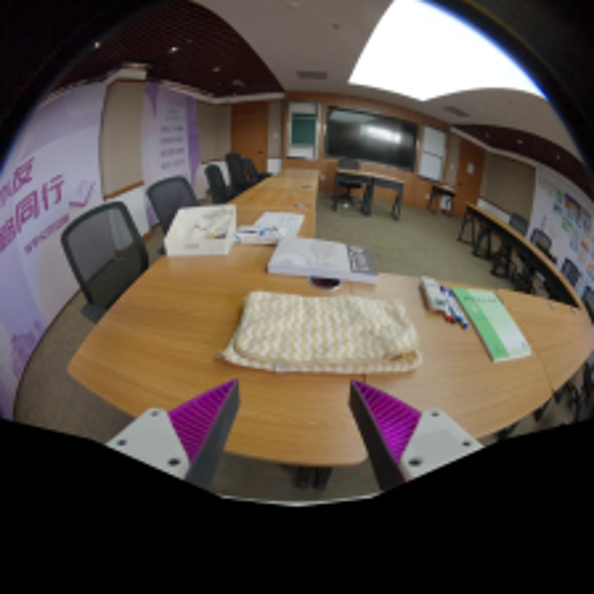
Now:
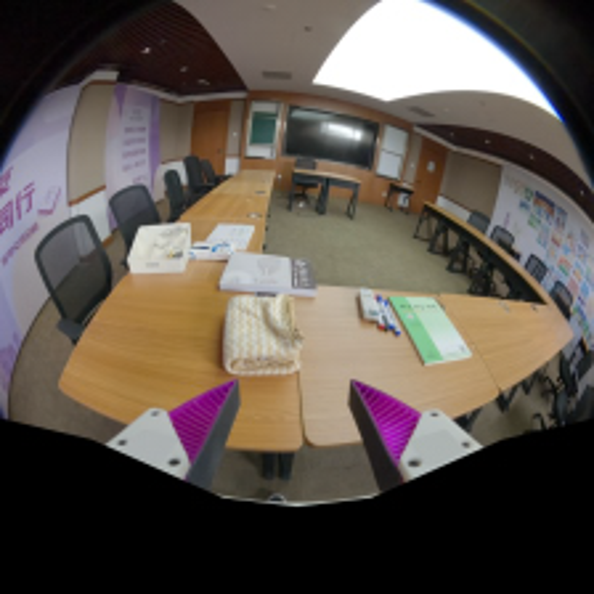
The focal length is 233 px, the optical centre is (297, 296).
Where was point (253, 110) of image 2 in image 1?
[291, 111]
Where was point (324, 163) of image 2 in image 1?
[367, 164]
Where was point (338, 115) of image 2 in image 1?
[375, 115]
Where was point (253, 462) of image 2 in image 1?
[287, 471]
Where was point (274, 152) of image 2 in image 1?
[316, 153]
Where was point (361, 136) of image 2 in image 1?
[401, 137]
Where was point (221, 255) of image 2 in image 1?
[269, 239]
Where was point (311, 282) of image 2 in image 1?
[371, 268]
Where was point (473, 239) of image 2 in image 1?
[515, 242]
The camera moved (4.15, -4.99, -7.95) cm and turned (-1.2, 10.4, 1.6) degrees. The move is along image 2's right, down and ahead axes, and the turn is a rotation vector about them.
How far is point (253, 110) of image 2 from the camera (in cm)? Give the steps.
Same point in image 1: (291, 111)
Lens distortion: too large to triangulate
Depth by eye ≈ 399.4 cm
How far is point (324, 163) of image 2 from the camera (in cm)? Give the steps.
Same point in image 1: (367, 164)
Lens distortion: too large to triangulate
Depth by eye ≈ 494.4 cm
